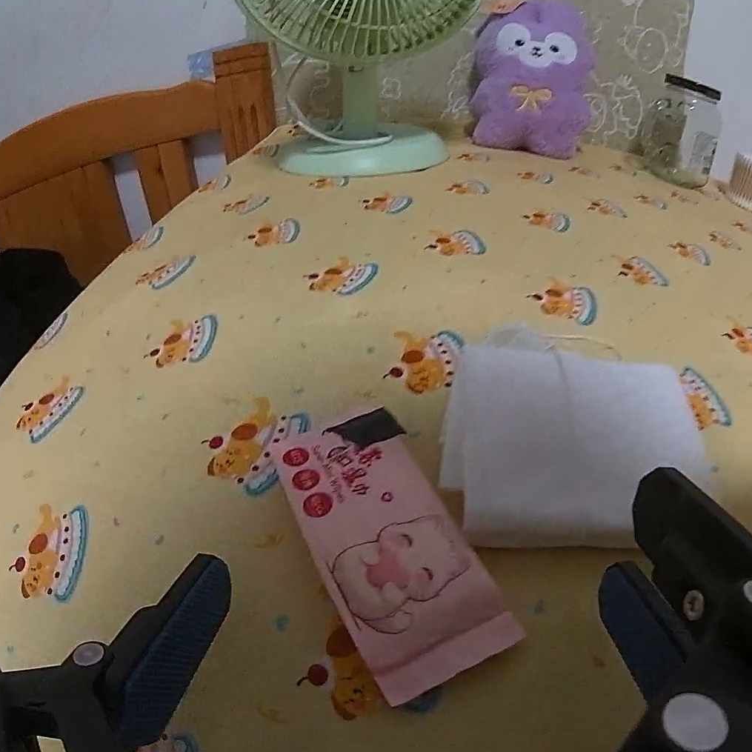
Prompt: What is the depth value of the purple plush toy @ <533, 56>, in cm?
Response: 36.6 cm

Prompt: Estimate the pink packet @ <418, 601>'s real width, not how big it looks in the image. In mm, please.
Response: 39 mm

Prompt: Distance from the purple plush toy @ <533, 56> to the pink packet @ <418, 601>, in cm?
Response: 53.9 cm

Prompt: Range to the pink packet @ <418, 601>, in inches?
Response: 4.4 in

